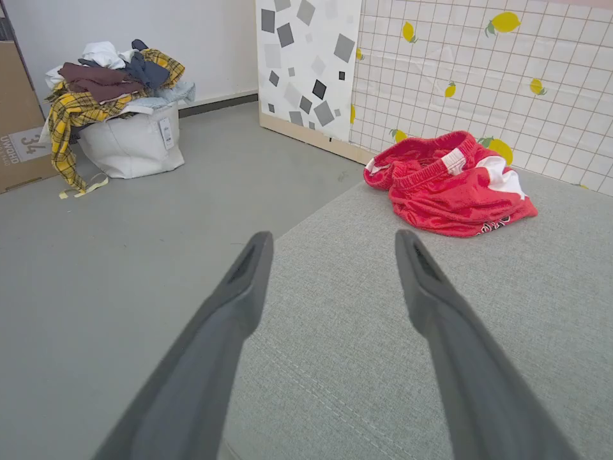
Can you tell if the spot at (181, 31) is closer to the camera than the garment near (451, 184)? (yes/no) No.
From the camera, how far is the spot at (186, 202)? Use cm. From the viewpoint of this photo, the spot at (186, 202) is 106.5 cm away.
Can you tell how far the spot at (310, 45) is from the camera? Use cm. In camera coordinates, the spot at (310, 45) has a depth of 118.8 cm.
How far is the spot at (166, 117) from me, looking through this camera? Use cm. Relative to the camera, the spot at (166, 117) sits at a depth of 112.2 cm.
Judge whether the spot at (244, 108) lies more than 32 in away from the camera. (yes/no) Yes.
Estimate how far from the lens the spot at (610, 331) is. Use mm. From the lens, the spot at (610, 331) is about 237 mm away.
